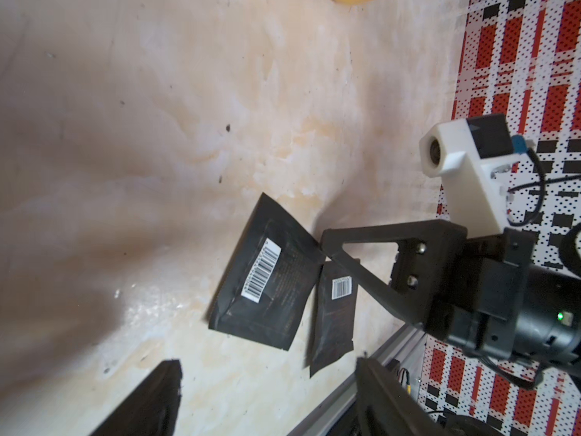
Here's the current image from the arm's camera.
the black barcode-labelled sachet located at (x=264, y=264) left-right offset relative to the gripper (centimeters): left: 0.1
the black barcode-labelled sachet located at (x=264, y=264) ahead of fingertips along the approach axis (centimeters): 7.4
